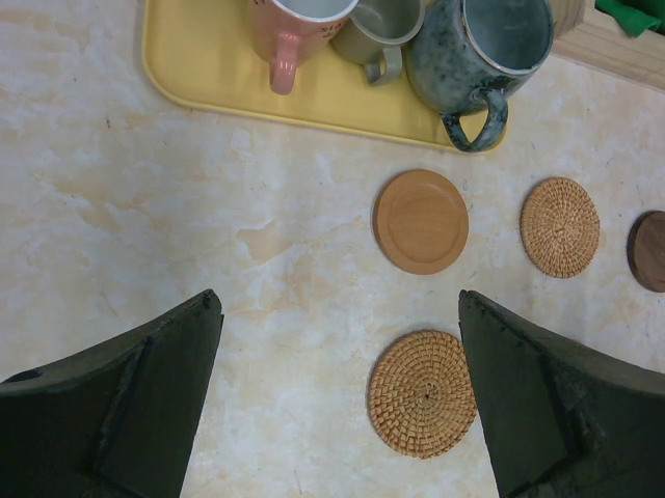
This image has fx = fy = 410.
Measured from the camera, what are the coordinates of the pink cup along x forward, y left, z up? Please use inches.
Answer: (9.5, 1.1, 5.2)
